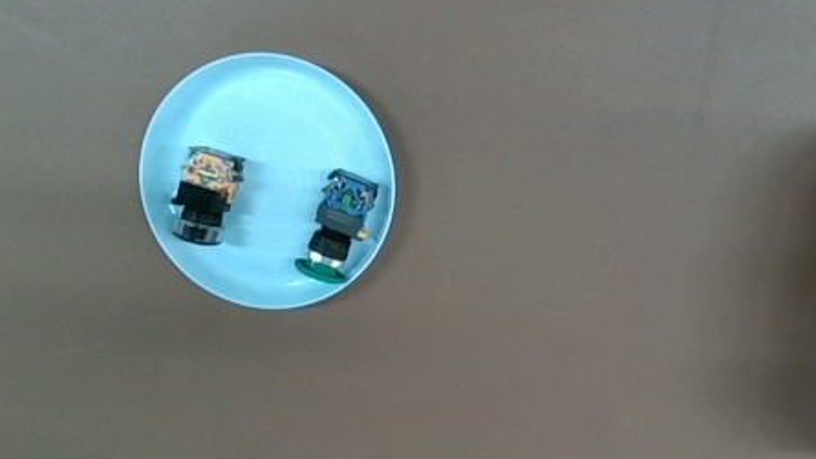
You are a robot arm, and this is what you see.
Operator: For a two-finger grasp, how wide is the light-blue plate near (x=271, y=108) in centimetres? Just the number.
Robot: 18.3
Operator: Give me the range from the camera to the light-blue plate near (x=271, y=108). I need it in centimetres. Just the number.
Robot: 51.3
